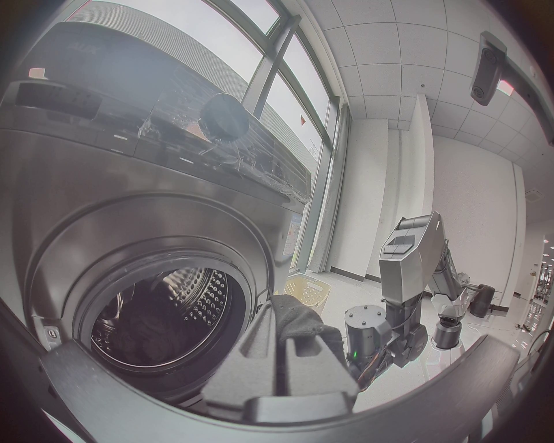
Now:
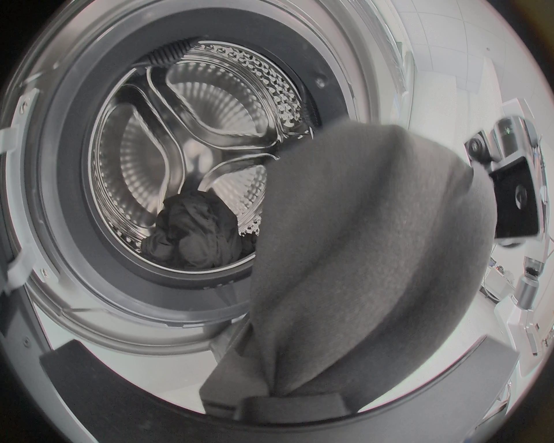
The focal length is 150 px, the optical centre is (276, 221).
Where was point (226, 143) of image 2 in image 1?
hidden
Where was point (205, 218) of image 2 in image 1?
[157, 326]
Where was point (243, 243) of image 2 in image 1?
[188, 331]
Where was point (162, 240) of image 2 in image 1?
[127, 337]
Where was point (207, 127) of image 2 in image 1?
hidden
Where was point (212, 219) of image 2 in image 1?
[162, 324]
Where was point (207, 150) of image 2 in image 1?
hidden
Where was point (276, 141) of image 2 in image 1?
hidden
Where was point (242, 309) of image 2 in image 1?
[192, 385]
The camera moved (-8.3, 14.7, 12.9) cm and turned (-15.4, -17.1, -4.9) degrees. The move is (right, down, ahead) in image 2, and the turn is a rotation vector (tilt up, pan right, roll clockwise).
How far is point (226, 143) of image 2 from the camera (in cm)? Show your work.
Same point in image 1: hidden, so can't triangulate
Depth ≈ 33.8 cm
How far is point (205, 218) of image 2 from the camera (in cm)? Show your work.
Same point in image 1: (157, 326)
Lens distortion: too large to triangulate
Depth ≈ 25.4 cm
